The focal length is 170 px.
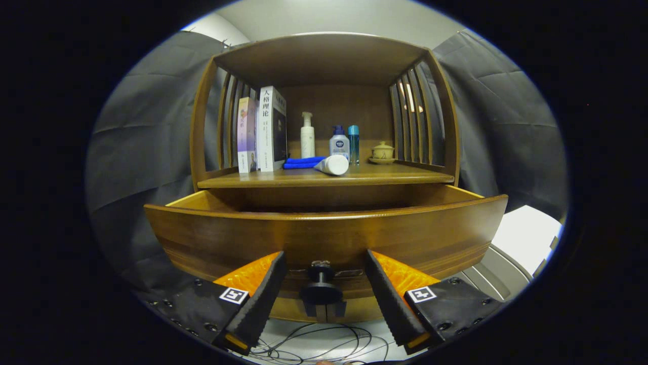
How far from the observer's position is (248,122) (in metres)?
0.37

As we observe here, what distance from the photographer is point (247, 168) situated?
15.33 inches

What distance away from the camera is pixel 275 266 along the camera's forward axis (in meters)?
0.12

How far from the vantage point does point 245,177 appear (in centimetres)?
31.0

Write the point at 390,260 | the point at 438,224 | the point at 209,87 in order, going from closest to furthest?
the point at 390,260 → the point at 438,224 → the point at 209,87

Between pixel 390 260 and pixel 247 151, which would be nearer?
pixel 390 260

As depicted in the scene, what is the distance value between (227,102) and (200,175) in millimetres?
284

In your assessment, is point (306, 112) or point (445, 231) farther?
point (306, 112)

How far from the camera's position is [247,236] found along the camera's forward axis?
13.8cm

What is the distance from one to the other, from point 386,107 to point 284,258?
65.7 centimetres

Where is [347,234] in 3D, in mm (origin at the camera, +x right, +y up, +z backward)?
(17, -45, -139)

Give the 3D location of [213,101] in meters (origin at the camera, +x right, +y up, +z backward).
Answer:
(-0.647, 0.573, -0.636)

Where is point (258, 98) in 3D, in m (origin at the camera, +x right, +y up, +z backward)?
(-0.277, 0.417, -0.524)

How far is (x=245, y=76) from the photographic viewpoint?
36.5 cm

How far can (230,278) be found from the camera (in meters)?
0.09

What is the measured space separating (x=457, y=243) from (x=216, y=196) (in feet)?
1.45

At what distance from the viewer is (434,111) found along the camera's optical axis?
0.83m

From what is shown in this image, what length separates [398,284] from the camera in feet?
0.28

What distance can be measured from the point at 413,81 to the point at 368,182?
39.9cm

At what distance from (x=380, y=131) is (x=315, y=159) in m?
0.31

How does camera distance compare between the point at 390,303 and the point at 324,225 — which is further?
the point at 324,225

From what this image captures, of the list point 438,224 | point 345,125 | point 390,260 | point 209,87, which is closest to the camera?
point 390,260

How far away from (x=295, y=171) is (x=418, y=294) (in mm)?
354
